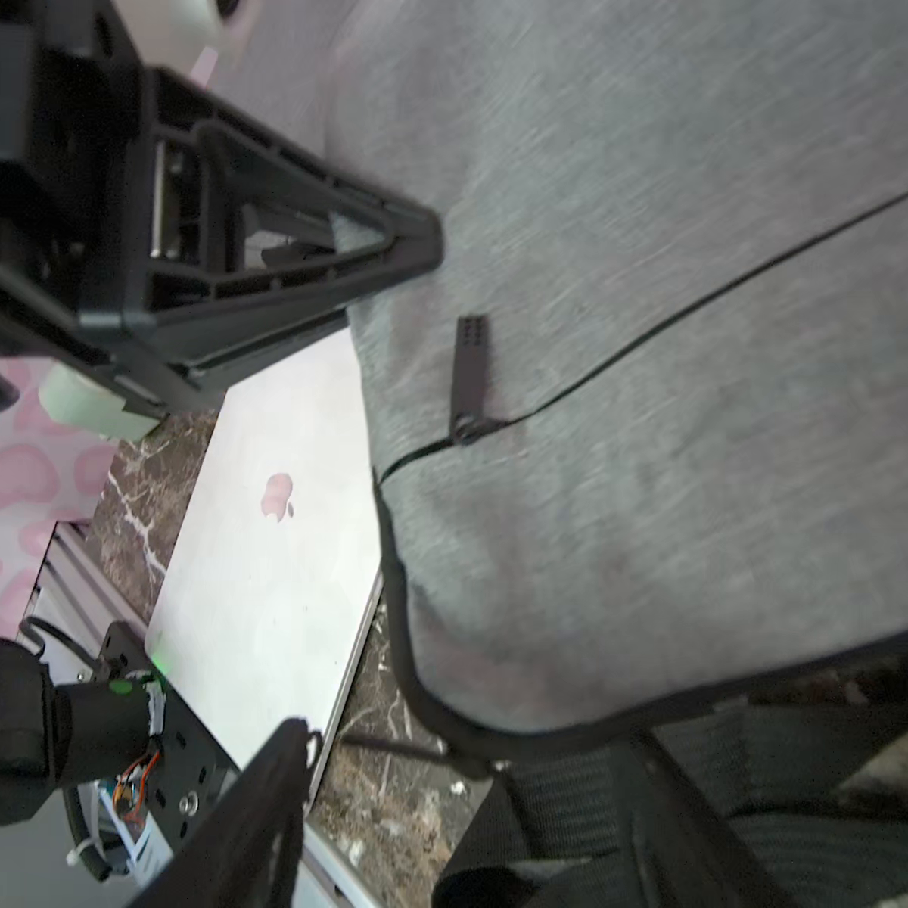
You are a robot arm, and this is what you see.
**Question:** remaining end effector advance to the black strap at x=582, y=817? No need to be exact.
**Answer:** 0.06 metres

**Question:** How far across, left or right, is the black strap at x=582, y=817 from the jaws? No need to be exact.
**Answer:** 0.05 metres right

**Question:** which way in the cam pic up or down so the jaws face the black strap at x=582, y=817
**Answer:** Down

